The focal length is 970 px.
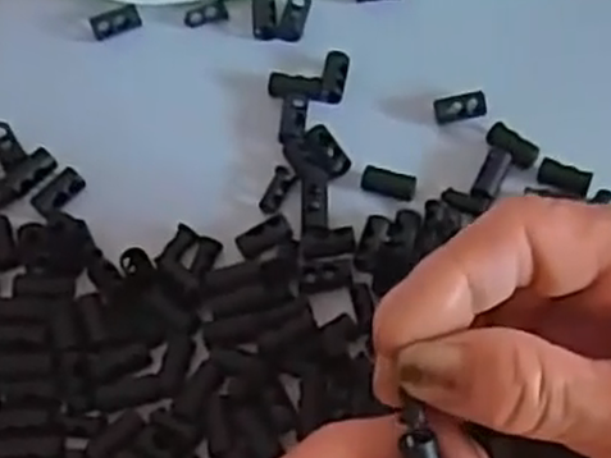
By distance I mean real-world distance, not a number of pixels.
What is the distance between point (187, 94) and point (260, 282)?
8.5cm

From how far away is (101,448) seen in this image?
288mm

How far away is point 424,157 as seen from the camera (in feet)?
1.089

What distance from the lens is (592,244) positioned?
0.211m

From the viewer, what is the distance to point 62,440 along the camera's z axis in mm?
289

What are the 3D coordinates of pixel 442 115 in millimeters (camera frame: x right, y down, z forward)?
(48, -40, 340)

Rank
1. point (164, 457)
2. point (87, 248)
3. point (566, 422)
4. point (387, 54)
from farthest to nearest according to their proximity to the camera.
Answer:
point (387, 54) > point (87, 248) > point (164, 457) > point (566, 422)

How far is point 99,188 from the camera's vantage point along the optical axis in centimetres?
33.7

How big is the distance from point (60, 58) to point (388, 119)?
4.87 inches

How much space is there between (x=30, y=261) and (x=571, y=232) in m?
0.184

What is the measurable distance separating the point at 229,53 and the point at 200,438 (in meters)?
0.149

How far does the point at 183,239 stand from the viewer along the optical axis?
321 mm

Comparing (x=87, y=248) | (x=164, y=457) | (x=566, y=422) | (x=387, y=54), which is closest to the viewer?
(x=566, y=422)

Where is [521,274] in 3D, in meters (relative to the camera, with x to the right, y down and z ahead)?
(0.049, 0.010, 0.215)

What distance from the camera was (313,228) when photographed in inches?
12.57

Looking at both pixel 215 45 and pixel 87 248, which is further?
pixel 215 45

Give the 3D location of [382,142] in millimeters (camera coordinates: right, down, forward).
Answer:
(27, -30, 337)

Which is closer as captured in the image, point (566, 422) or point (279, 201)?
point (566, 422)

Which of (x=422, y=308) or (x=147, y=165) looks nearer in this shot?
(x=422, y=308)

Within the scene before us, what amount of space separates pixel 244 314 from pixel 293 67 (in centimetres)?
10.1

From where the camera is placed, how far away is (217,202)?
331 mm

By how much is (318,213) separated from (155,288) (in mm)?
58

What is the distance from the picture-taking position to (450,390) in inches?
8.09
